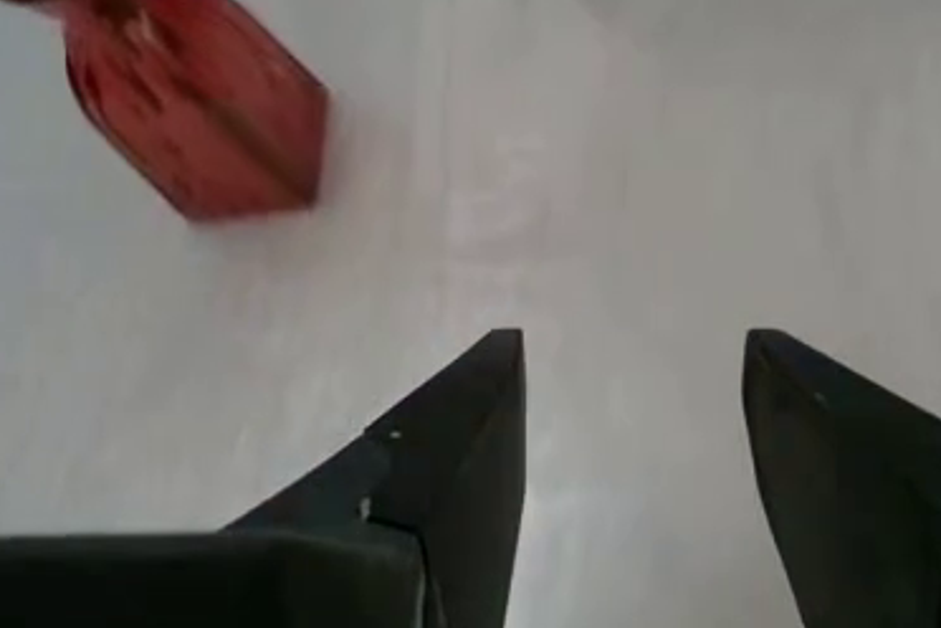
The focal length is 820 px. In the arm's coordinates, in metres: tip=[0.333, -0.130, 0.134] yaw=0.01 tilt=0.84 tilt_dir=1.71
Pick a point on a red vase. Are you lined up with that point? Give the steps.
Red vase: at (196, 87)
Going straight down, the gripper lands at: (668, 522)
Gap right in the image ~ -0.132 m
Gap up in the image ~ 0.118 m
Image right, in the arm's axes = (cos(yaw), sin(yaw)) = (cos(0.01), sin(0.01)) = (1.000, 0.010)
Image up, in the arm's axes = (-sin(yaw), cos(yaw)) = (-0.010, 1.000)
Move = gap right * image right + gap up * image up = -0.132 * (1.000, 0.010) + 0.118 * (-0.010, 1.000) = (-0.133, 0.117) m
Target = tip + move = (0.333, -0.130) + (-0.133, 0.117) = (0.200, -0.013) m
Length of the move = sqrt((-0.133)**2 + 0.117**2) = 0.177 m
Lined up (within 0.02 m)? 0.177 >= 0.02, so no
